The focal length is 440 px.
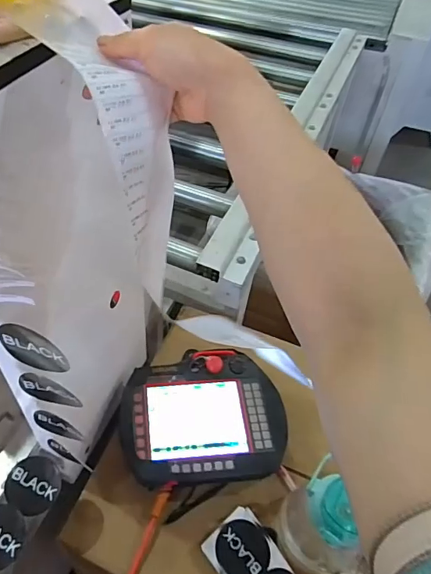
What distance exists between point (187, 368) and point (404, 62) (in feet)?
5.815

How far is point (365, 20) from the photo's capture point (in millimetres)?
1961

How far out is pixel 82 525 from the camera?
0.710 meters

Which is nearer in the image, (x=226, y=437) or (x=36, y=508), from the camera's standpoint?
(x=36, y=508)

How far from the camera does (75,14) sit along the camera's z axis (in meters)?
0.356

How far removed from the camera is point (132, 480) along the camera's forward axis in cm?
76.2

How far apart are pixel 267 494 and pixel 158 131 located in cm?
65.0

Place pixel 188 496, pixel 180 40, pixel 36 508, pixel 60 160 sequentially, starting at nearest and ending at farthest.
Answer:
pixel 180 40, pixel 60 160, pixel 36 508, pixel 188 496

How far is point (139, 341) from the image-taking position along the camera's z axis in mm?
829

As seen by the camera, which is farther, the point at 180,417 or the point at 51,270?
the point at 180,417

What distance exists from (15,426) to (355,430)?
588mm

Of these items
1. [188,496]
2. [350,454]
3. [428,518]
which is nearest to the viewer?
[428,518]

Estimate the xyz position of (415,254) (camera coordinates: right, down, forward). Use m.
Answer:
(0.544, -0.092, 1.279)

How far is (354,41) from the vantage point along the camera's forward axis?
5.846 feet

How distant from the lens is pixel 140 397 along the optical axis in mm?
774

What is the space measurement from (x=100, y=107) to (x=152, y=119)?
0.055 metres

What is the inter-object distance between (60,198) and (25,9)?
163mm

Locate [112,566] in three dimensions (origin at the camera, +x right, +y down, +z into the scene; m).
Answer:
(-0.165, 0.438, 0.695)

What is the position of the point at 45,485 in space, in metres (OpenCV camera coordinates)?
(-0.249, 0.289, 0.630)

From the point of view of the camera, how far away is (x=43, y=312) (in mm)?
461

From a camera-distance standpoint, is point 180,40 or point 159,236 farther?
point 159,236

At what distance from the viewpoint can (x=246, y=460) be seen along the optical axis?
743mm

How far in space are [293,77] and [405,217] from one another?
671 mm
